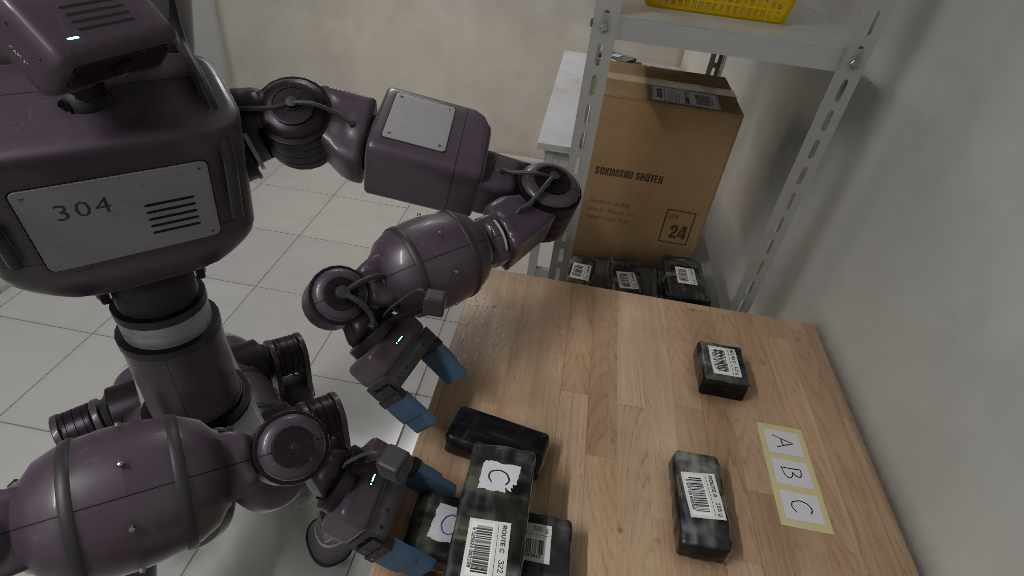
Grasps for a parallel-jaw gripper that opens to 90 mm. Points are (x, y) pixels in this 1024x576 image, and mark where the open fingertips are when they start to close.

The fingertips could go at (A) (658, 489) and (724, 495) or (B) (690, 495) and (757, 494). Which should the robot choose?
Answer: A

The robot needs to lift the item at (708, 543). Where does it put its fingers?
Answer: [[657, 491], [730, 512]]

